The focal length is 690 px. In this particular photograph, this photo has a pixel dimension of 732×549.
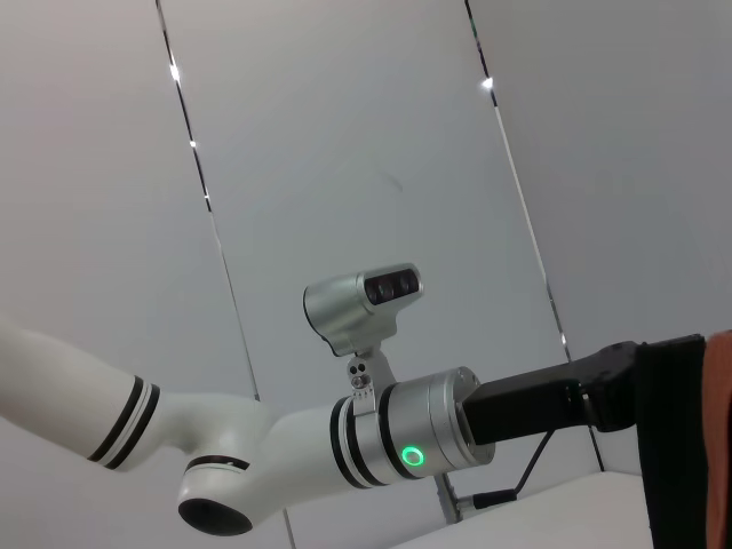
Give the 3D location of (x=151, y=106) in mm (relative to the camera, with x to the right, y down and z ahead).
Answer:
(-270, -205, 846)

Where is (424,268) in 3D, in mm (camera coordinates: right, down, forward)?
(67, -10, 907)

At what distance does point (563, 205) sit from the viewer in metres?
0.873

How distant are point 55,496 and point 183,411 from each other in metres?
0.395

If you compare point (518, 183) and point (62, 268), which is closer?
point (62, 268)

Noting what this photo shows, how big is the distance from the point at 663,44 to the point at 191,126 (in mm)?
539

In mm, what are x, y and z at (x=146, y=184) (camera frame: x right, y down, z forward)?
(-272, -110, 835)

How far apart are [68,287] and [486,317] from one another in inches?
20.32

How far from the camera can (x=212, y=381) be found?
0.828 m

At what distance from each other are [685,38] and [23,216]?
725 millimetres

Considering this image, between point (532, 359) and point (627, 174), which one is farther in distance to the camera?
point (532, 359)

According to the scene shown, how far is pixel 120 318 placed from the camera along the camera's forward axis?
2.661 feet

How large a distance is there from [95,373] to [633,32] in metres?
0.608

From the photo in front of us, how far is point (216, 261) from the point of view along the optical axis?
845 mm

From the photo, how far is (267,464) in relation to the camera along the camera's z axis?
45.4 centimetres

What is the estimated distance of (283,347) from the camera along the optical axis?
854 millimetres

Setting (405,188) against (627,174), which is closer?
(627,174)

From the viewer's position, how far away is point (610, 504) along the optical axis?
2.698 feet

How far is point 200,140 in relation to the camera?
858 millimetres

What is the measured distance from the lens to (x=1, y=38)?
812 mm

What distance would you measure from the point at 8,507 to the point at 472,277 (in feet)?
1.979
